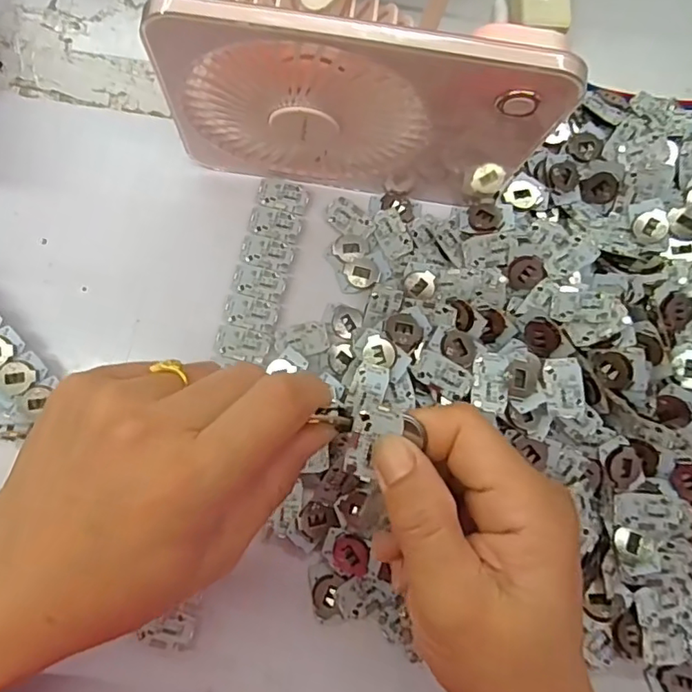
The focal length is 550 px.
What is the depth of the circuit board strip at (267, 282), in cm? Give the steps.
Opposite edges: (283, 180), (236, 362)
True size ≈ 10.8 cm
Apparent size = sqrt((283 - 236)^2 + (362 - 180)^2) = 188 px
Distance from the camera = focal length * true size / apparent size = 550 * 10.8 / 188 = 31.6 cm
